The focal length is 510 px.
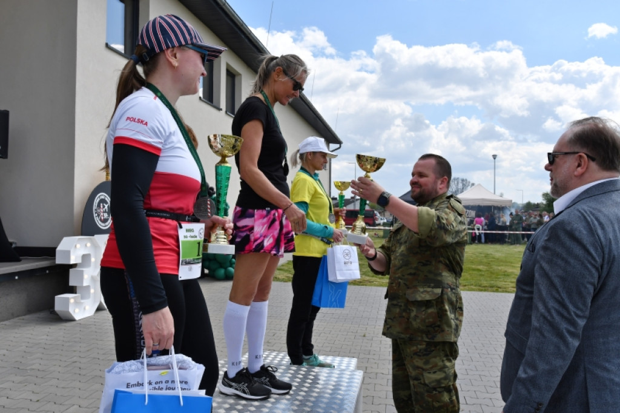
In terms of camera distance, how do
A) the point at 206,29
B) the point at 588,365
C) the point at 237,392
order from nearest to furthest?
the point at 588,365
the point at 237,392
the point at 206,29

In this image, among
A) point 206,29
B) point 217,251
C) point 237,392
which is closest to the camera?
point 217,251

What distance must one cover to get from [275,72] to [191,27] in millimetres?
1287

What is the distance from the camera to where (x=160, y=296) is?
170cm

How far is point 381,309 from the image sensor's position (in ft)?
28.1

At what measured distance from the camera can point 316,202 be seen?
4.26m

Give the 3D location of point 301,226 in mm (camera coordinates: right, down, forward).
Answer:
(-47, 113, 2939)

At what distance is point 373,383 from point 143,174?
3644 mm

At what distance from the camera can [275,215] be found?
126 inches

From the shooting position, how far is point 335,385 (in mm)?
3555

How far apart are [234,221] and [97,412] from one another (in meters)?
1.85

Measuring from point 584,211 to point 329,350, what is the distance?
4.39 meters

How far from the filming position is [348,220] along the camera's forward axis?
29.7 meters

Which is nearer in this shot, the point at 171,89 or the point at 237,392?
the point at 171,89

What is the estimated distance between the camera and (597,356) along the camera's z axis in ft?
5.62

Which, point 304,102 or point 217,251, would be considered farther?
point 304,102

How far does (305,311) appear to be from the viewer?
412 centimetres

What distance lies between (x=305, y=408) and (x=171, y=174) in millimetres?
1914

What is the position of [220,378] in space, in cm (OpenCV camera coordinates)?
(-63, 120, 356)

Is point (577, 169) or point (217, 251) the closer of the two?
point (577, 169)

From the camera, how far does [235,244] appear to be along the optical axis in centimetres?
309

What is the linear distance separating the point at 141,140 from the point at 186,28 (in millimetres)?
557

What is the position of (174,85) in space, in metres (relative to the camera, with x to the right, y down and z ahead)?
(-0.54, -0.48, 2.03)
